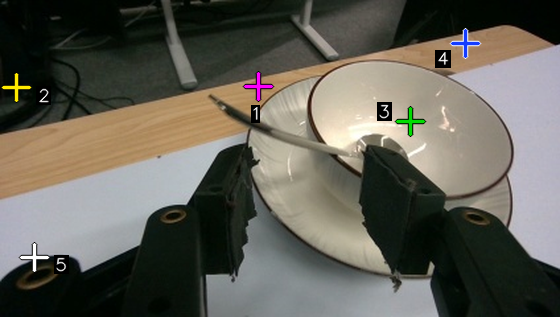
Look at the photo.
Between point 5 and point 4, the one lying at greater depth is point 4.
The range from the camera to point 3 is 8.0 inches.
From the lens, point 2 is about 45.1 inches away.
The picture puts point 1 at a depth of 12.8 inches.
